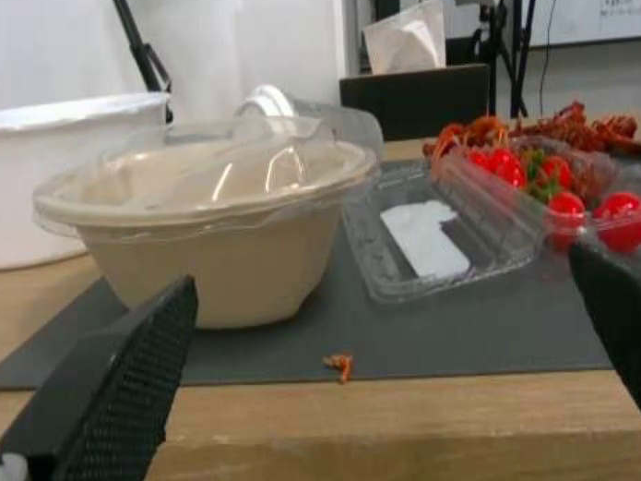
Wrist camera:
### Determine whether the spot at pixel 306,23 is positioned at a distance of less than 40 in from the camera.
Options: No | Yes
Yes

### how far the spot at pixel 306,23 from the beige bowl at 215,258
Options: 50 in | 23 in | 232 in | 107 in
23 in

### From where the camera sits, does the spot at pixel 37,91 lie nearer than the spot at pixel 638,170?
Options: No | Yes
No

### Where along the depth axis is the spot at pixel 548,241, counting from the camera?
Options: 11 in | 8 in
11 in

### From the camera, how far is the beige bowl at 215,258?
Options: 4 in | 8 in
8 in

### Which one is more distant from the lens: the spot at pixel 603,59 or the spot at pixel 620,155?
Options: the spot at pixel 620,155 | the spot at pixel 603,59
the spot at pixel 603,59

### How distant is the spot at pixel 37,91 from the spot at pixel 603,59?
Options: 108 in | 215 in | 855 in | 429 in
108 in

